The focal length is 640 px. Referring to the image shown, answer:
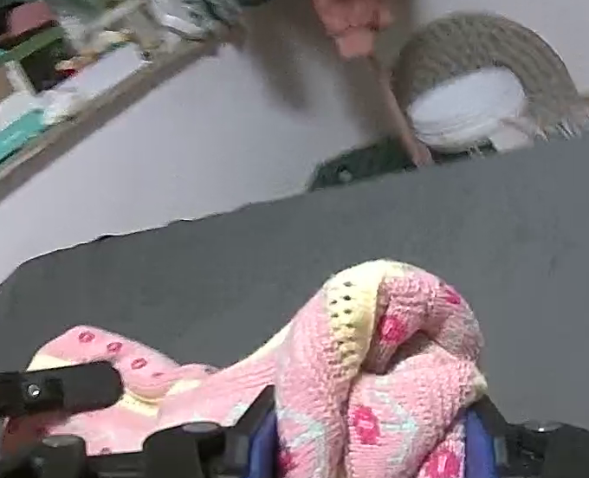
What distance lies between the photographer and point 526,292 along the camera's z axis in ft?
1.064

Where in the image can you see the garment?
[387,339]

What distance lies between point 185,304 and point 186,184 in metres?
0.836

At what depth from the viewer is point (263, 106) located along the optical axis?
1.542m

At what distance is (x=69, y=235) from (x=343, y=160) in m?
0.641

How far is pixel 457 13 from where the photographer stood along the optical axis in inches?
61.46

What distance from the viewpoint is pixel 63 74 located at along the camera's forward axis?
134.4cm

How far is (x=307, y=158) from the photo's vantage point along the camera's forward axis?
1635 millimetres

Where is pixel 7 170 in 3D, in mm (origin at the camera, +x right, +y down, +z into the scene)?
(-481, -114, 1007)

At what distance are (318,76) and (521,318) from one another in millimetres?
1470

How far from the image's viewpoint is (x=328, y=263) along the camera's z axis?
1.506 ft

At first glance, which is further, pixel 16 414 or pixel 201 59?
pixel 201 59

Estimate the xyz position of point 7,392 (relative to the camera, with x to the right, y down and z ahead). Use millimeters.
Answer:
(-143, 74, 293)

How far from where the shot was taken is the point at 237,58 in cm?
148.7

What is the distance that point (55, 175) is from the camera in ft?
3.621

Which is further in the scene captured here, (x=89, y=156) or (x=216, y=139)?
(x=216, y=139)

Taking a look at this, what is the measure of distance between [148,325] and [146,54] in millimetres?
945

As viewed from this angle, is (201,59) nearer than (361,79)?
Yes
